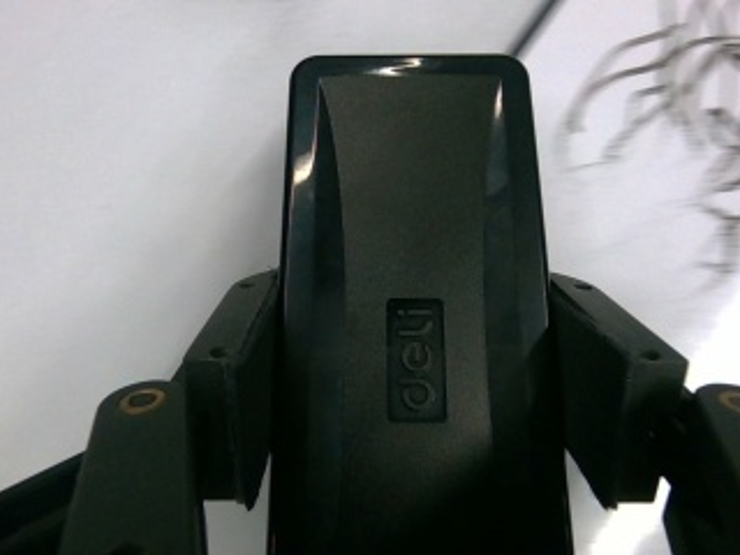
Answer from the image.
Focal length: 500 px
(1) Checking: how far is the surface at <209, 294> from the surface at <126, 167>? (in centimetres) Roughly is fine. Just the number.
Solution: 5
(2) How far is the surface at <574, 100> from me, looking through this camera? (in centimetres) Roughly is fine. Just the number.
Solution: 13
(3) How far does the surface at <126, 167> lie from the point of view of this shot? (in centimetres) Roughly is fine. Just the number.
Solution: 15
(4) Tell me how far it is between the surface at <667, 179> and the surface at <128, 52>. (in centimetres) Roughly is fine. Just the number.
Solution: 16
